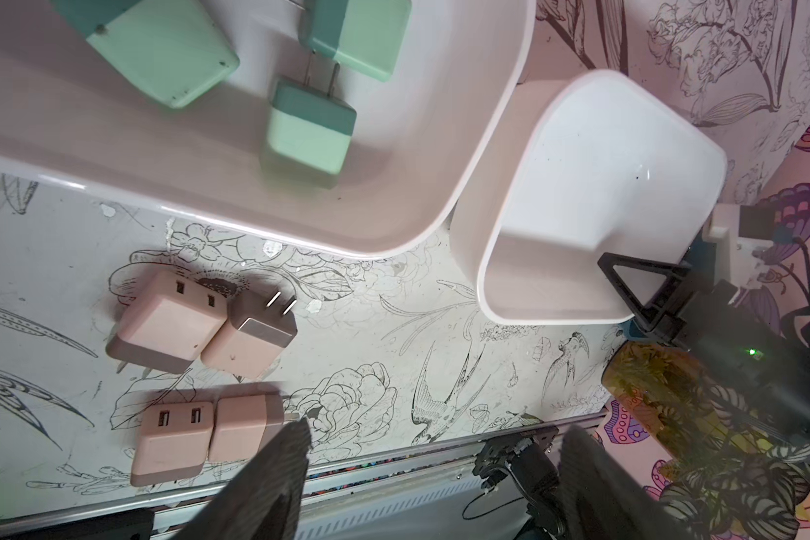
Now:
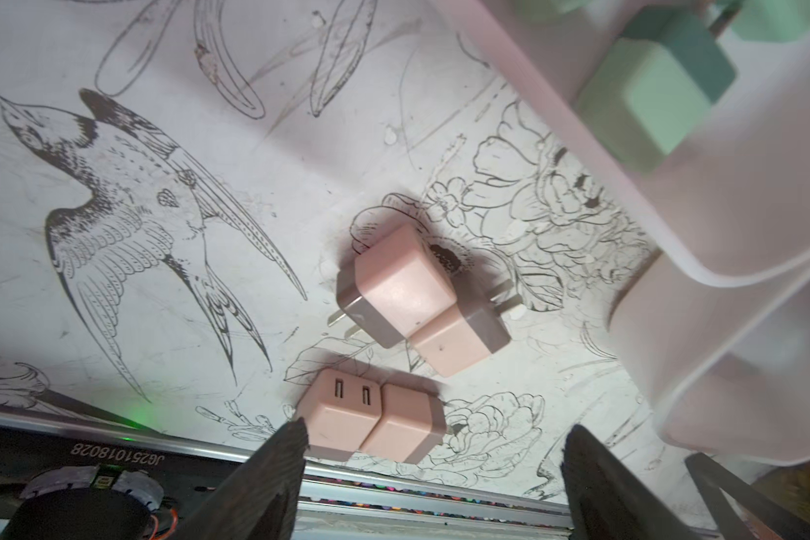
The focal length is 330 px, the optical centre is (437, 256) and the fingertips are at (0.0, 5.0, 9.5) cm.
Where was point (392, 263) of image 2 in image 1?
[144, 308]
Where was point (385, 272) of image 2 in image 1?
[141, 318]
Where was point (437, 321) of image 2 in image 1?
[217, 339]
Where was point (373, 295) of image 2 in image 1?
[137, 338]
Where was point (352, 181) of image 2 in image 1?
[89, 253]
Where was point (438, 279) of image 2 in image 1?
[196, 308]
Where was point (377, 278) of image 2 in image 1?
[135, 324]
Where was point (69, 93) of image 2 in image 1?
out of view
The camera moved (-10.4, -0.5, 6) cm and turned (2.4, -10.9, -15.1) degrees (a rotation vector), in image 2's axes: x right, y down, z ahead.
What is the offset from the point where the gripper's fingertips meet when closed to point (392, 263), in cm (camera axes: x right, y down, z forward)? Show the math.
Same point in image 1: (144, 308)
Lens distortion: small
Corrected for the turn = (144, 308) rotated by (-2.4, 10.9, 15.1) degrees = (236, 254)
Disparity in x = 236 - 392 = -156 px
Pixels from centre = 236 - 437 = -201 px
Depth = (focal length · move right - pixels from centre · move ahead) / disparity = (330 · (-10.4) - (-201) · 6) / (-156) = (-3432 - (-1206)) / (-156) = -2226 / (-156) = 14.3 cm
Right of the camera = (x - centre x) · depth / focal length = (392 - 437) · 14.3 / 330 = -1.9 cm
Down from the camera = (y - centre y) · depth / focal length = (263 - 256) · 14.3 / 330 = 0.3 cm
From the fingertips = (right, down, depth) - fingertips = (-1.9, 0.3, 14.3) - (0.0, 5.0, 9.5) = (-1.9, -4.7, 4.8) cm
Between the fingers? no
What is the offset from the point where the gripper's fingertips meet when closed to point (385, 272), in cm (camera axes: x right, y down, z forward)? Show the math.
Same point in image 1: (141, 318)
Lens distortion: small
Corrected for the turn = (141, 318) rotated by (-2.4, 10.9, 15.1) degrees = (231, 261)
Disparity in x = 231 - 385 = -154 px
Pixels from centre = 231 - 437 = -206 px
Depth = (focal length · move right - pixels from centre · move ahead) / disparity = (330 · (-10.4) - (-206) · 6) / (-154) = (-3432 - (-1236)) / (-154) = -2196 / (-154) = 14.3 cm
Right of the camera = (x - centre x) · depth / focal length = (385 - 437) · 14.3 / 330 = -2.3 cm
Down from the camera = (y - centre y) · depth / focal length = (272 - 256) · 14.3 / 330 = 0.7 cm
From the fingertips = (right, down, depth) - fingertips = (-2.3, 0.7, 14.3) - (0.0, 5.0, 9.5) = (-2.3, -4.3, 4.8) cm
Between the fingers? no
